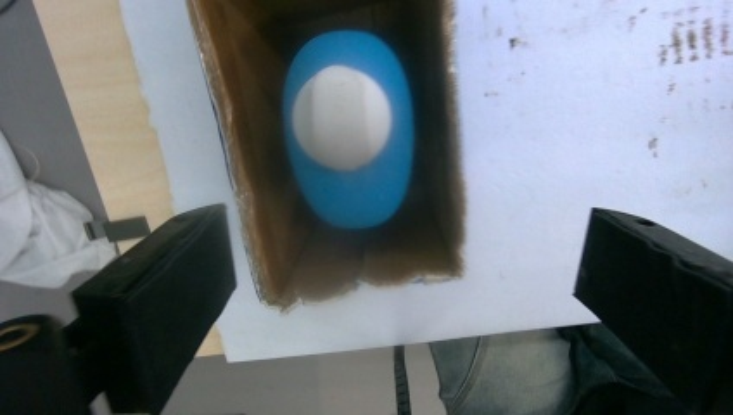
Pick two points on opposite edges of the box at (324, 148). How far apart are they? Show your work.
True size: about 9.7 cm
Opposite edges: (227, 154), (457, 140)
Apparent size = sqrt((457 - 227)^2 + (154 - 140)^2) = 230 px
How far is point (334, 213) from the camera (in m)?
0.164
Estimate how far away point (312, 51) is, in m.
0.144
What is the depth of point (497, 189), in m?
0.320
